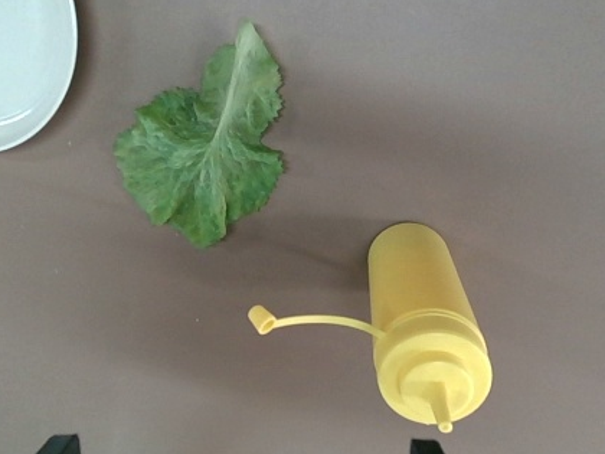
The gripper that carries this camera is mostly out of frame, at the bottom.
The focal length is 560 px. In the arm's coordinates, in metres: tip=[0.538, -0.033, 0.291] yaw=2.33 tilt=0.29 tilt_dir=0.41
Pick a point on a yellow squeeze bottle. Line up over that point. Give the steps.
Yellow squeeze bottle: pixel (432, 363)
Spot straight below the gripper: (306, 185)
Gap right in the image ≈ 0.070 m
Gap up in the image ≈ -0.031 m
Image right, in the arm's axes = (cos(yaw), sin(yaw)) = (cos(2.33), sin(2.33)) = (-0.688, 0.725)
Image up, in the arm's axes = (-sin(yaw), cos(yaw)) = (-0.725, -0.688)
Move = gap right × image right + gap up × image up = 0.070 × (-0.688, 0.725) + (-0.031) × (-0.725, -0.688) = (-0.026, 0.072) m
Target = tip + move = (0.538, -0.033) + (-0.026, 0.072) = (0.512, 0.039) m
Length of the move = √((-0.026)² + 0.072²) = 0.077 m
Lined up to begin with (within 0.02 m)? 0.077 ≥ 0.02, so no
